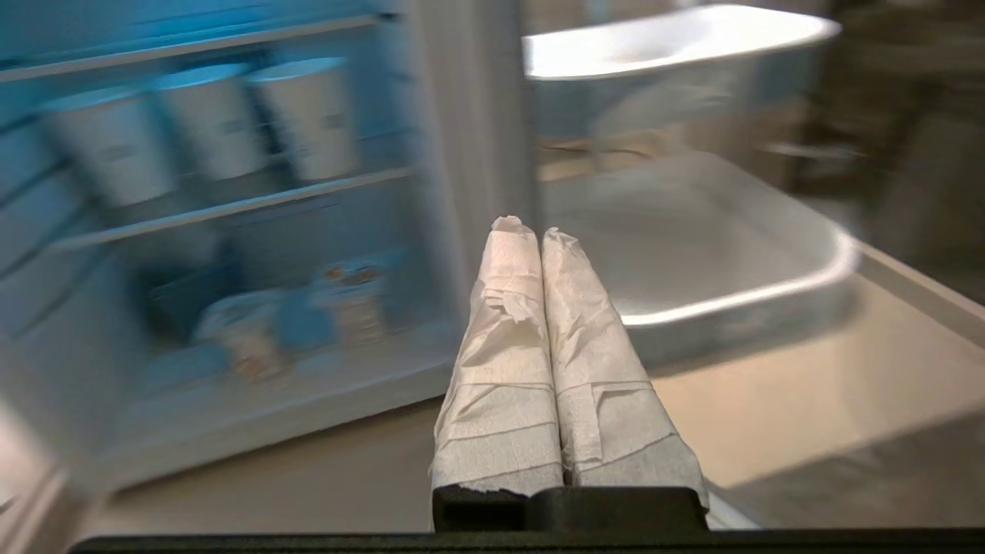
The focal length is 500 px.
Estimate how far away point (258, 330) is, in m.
0.47
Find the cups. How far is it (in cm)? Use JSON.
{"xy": [308, 115], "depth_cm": 41.2}
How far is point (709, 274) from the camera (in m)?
0.60
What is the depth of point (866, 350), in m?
0.49
